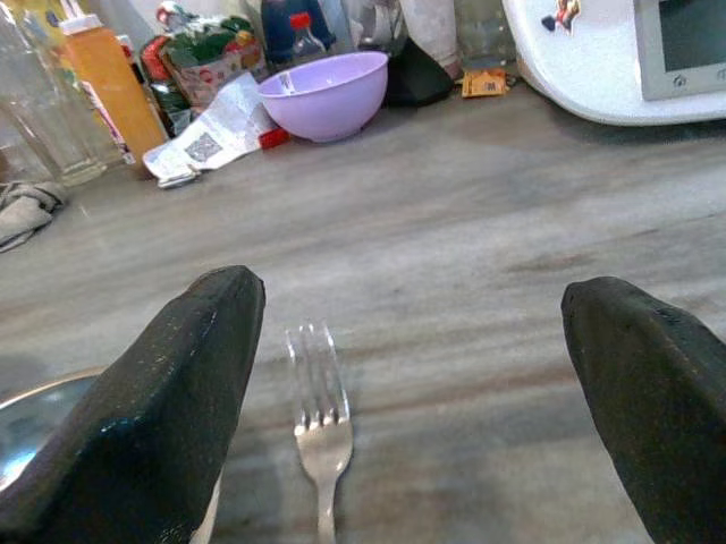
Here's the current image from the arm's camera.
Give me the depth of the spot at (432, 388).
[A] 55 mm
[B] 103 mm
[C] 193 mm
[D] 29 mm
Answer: C
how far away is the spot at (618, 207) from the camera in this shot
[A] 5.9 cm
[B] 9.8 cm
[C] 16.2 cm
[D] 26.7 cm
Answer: D
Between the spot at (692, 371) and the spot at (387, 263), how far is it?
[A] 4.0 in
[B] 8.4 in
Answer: B
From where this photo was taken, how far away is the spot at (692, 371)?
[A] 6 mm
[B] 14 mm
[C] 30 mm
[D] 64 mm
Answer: D
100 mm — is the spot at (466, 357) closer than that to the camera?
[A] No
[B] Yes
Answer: A
